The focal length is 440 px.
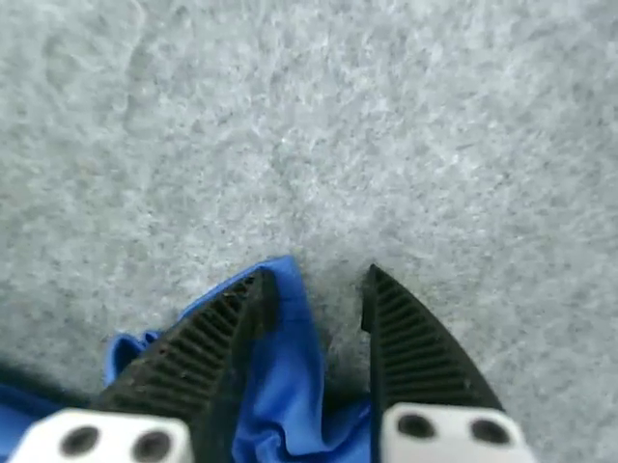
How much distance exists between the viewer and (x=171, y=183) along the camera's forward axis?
0.383ft

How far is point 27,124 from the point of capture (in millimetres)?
112

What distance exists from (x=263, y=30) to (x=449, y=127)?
0.167ft

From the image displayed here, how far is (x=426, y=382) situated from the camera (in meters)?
0.088

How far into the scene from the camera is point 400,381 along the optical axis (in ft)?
0.288

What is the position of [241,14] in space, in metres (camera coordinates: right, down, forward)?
(-0.014, -0.048, 0.101)

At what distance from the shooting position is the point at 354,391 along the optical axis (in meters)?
0.141

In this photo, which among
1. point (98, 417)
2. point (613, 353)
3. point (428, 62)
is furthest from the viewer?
point (613, 353)

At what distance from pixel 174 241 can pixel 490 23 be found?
9.6 centimetres

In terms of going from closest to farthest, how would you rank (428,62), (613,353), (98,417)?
(98,417) < (428,62) < (613,353)

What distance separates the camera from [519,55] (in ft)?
0.337

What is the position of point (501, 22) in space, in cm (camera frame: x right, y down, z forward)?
(4.5, -4.6, 10.0)

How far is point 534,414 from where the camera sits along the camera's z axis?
0.141 metres

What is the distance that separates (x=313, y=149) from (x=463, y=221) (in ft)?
0.147

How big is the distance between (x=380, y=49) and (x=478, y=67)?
0.077ft

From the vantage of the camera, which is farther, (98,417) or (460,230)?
(460,230)

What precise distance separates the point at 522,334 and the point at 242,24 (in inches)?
4.53

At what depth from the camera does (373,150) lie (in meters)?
0.112

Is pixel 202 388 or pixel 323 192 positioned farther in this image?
pixel 323 192

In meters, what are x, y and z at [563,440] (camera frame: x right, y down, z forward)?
(0.086, 0.071, 0.145)

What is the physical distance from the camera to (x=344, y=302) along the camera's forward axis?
5.08 inches

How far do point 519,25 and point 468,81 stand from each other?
0.016m

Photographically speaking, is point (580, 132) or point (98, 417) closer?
point (98, 417)
